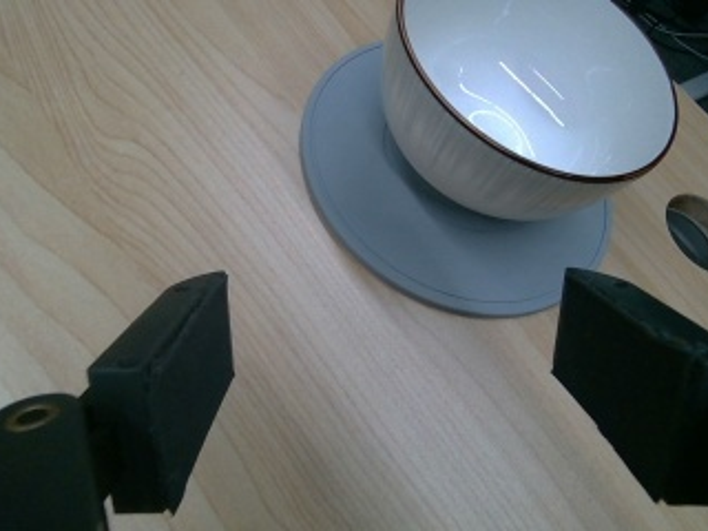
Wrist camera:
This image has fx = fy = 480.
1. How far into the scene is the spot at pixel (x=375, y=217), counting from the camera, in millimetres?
Approx. 207 millimetres.
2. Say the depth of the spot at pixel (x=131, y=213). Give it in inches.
Approx. 7.3 inches.
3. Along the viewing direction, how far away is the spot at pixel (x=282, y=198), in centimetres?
Approx. 20.5 centimetres.
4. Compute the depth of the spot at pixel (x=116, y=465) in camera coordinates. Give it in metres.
Approx. 0.066 metres.
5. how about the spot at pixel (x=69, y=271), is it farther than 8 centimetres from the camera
Yes.
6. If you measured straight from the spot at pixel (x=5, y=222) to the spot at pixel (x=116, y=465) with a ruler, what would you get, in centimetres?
Approx. 14.7 centimetres.
